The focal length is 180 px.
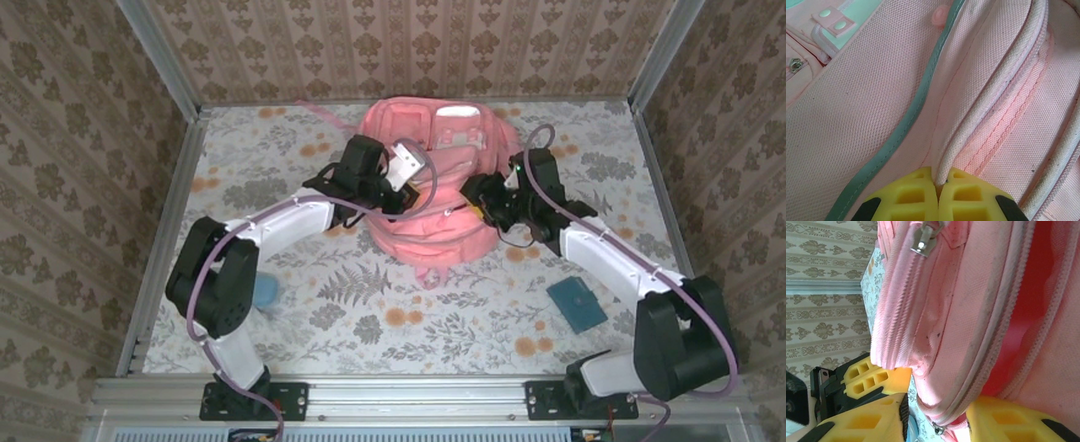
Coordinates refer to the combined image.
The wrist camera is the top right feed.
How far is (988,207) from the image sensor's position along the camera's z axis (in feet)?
0.19

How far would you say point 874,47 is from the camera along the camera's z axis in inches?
4.99

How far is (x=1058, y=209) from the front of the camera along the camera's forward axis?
4.07 inches

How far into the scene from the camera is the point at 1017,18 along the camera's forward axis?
0.08 meters

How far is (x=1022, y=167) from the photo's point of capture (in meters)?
0.10

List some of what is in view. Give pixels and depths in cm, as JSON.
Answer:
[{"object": "backpack", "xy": [878, 115], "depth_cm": 11.4}]

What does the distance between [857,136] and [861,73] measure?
0.04 metres

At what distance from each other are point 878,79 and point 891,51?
0.02 meters

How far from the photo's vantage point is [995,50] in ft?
0.28

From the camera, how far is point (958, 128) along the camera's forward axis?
0.08 m

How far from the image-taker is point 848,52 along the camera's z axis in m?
0.13

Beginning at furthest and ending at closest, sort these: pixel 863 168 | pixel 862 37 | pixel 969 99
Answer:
pixel 862 37
pixel 863 168
pixel 969 99

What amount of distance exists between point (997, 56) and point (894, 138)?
0.246ft

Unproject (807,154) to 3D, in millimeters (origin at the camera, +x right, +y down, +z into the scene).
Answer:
(-77, 26, 107)

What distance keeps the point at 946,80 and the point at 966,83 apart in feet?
0.07

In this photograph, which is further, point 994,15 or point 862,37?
point 862,37

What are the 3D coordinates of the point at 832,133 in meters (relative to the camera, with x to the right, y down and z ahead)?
(-0.063, 0.014, 0.110)

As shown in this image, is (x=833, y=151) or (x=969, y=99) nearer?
(x=969, y=99)
